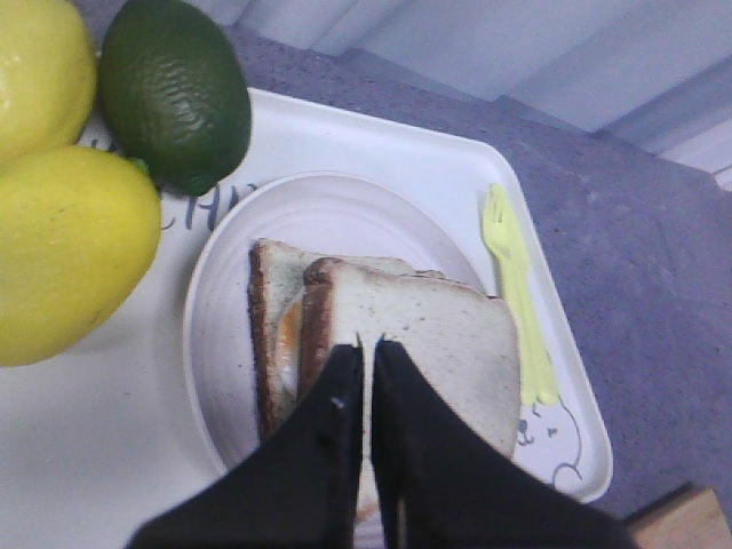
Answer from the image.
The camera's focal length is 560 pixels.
Which of these is closer to the viewer: pixel (x=650, y=352) or pixel (x=280, y=164)?
=> pixel (x=280, y=164)
Estimate the real-world distance between pixel (x=280, y=164) and pixel (x=594, y=121). In centimetres, please. A rough figure will do. Spell it out.
=> forty-three centimetres
Is it more than 40 centimetres from the camera to pixel (x=540, y=72)?
=> yes
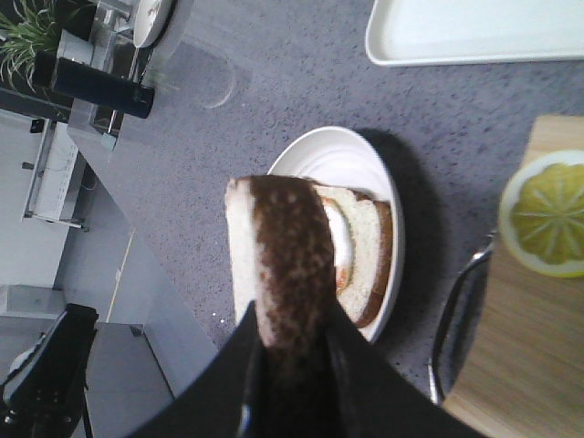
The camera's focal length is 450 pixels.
Which of these is closer to the viewer: pixel (x=580, y=184) or pixel (x=449, y=114)?
=> pixel (x=580, y=184)
Estimate the real-world distance between pixel (x=449, y=114) and pixel (x=95, y=35). In centimetres, please. A rough figure will do. Spell it out.
=> two hundred fifteen centimetres
Is it more than 38 centimetres from the camera to pixel (x=464, y=236)?
=> no
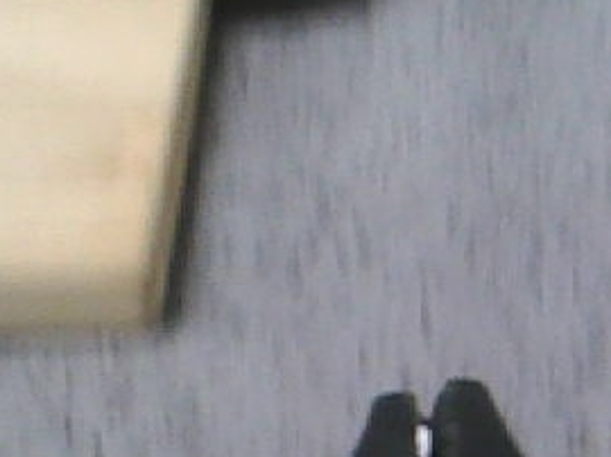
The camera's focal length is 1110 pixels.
Which of these is closer to the viewer: pixel (x=59, y=46) or pixel (x=139, y=354)?
=> pixel (x=139, y=354)
Estimate the real-world distance between pixel (x=32, y=288) and pixel (x=514, y=263). In centimetres, please. A rough figure will do. Spell it out.
=> nine centimetres
Is it more than 10 centimetres from the camera to pixel (x=363, y=48)?
=> yes
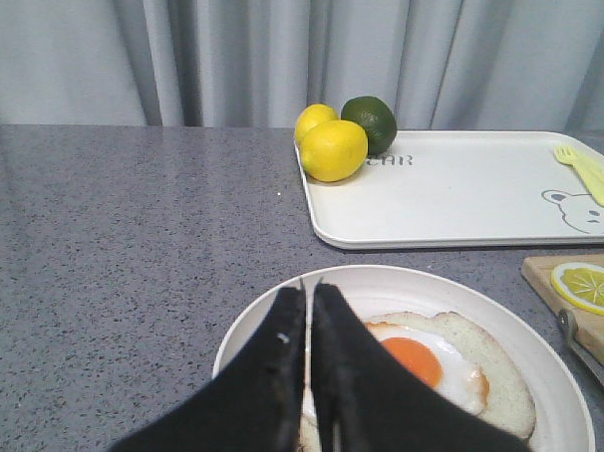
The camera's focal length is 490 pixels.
Which of these is closer to the viewer: pixel (x=278, y=431) or pixel (x=190, y=38)?
=> pixel (x=278, y=431)
Estimate the real-world distance between pixel (x=501, y=203) and pixel (x=400, y=319). In centimetres, please. A rough figure will do. Spell it out.
=> twenty-four centimetres
Is it more than 100 centimetres from the camera to pixel (x=501, y=203)?
=> no
